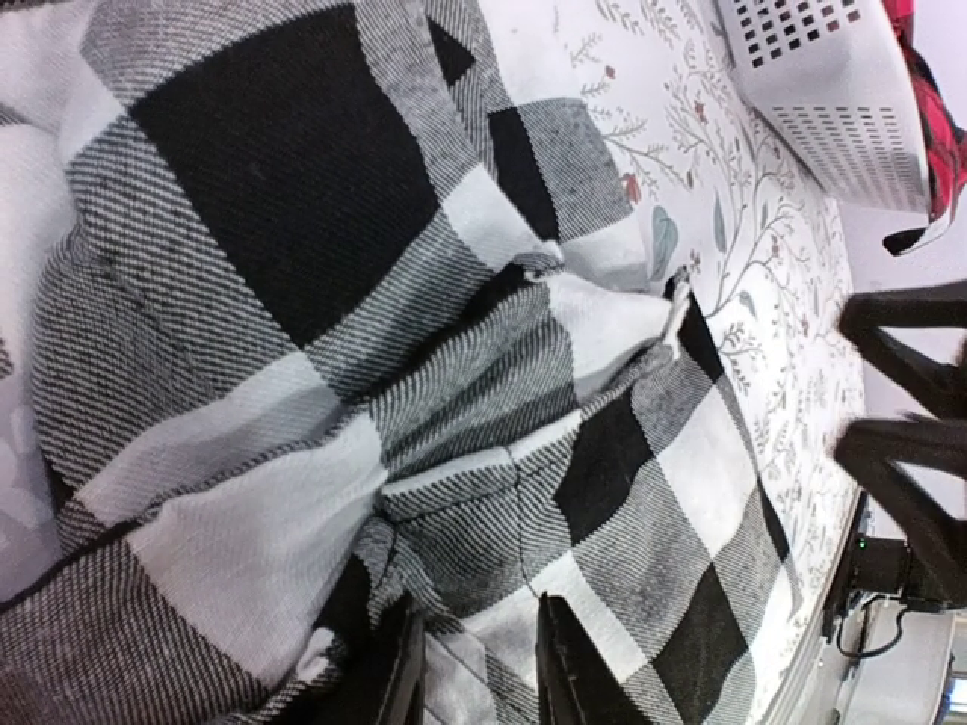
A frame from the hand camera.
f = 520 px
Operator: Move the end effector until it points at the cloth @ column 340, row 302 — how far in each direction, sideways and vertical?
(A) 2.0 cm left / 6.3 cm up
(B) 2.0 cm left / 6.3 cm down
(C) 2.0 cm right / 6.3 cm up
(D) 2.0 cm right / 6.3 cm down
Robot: A
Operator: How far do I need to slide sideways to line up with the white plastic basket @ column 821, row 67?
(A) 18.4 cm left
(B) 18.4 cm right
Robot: B
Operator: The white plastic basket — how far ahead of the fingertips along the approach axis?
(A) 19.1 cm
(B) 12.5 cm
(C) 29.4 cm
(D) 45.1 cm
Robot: A
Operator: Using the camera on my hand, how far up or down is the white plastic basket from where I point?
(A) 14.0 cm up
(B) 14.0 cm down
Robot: A
